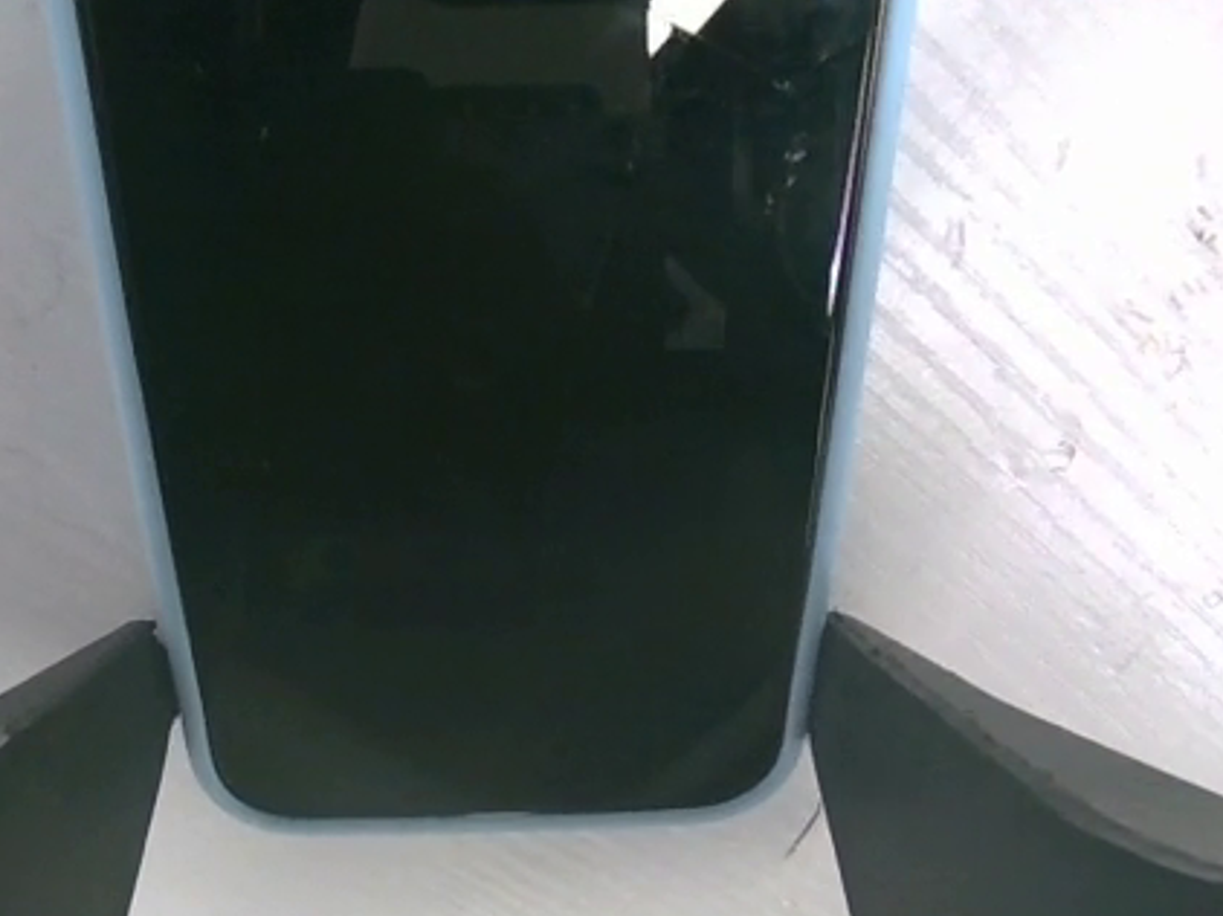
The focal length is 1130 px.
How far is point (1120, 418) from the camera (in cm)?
14.1
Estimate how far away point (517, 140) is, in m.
0.11
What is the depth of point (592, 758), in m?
0.15
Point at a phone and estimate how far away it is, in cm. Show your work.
Location: (482, 105)
Endpoints: (108, 307), (870, 307)
Span in the image = 870 - 108 = 762 px
Physical span ~ 8.2 cm
Distance = focal length * physical span / span in the image = 1130 * 8.2 / 762 = 12.2 cm
